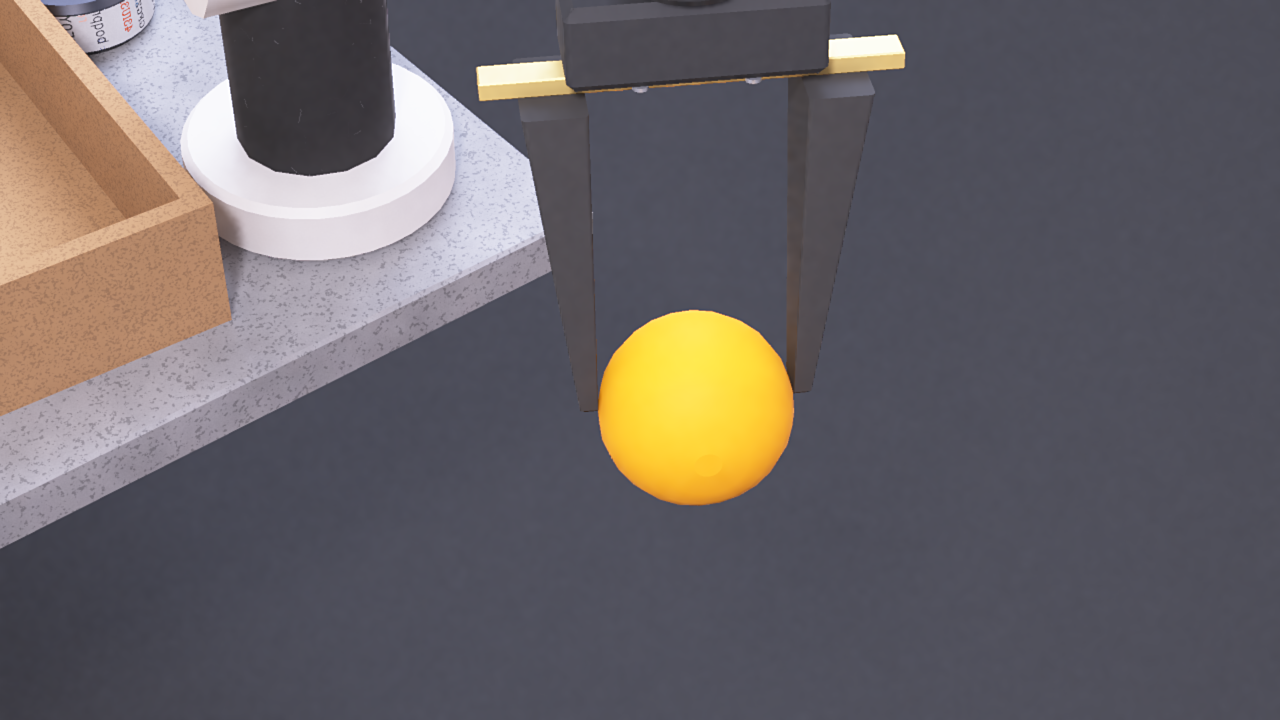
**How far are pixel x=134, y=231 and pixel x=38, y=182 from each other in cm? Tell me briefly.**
Roughly 16.6 cm in a straight line.

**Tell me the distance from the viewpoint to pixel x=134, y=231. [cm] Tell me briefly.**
97.7 cm or so.

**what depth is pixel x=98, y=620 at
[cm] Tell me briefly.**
Approximately 173.6 cm.

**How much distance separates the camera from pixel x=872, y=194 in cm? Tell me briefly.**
Roughly 215.6 cm from the viewpoint.

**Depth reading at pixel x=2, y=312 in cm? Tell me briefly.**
Looks like 95.8 cm.

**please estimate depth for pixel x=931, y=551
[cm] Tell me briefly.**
I'd estimate 180.4 cm.

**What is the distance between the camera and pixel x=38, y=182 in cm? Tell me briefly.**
Depth: 111.6 cm.

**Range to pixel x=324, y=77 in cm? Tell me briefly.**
Roughly 103.3 cm.

